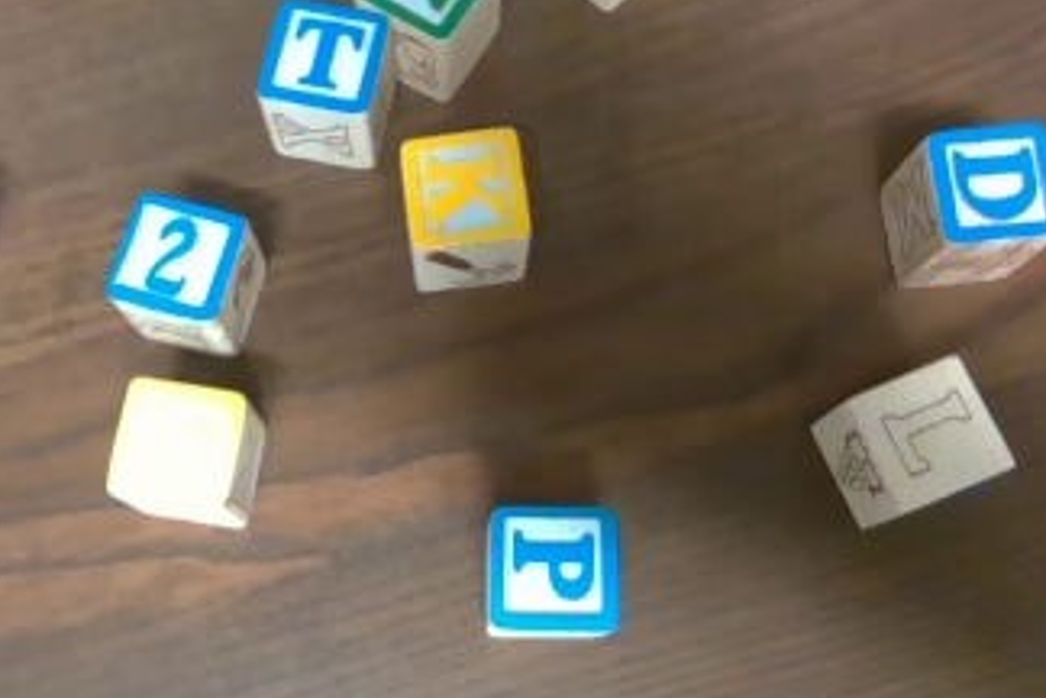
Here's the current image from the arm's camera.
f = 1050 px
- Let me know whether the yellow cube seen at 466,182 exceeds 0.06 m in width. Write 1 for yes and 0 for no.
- 0
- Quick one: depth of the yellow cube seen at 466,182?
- 10.4 in.
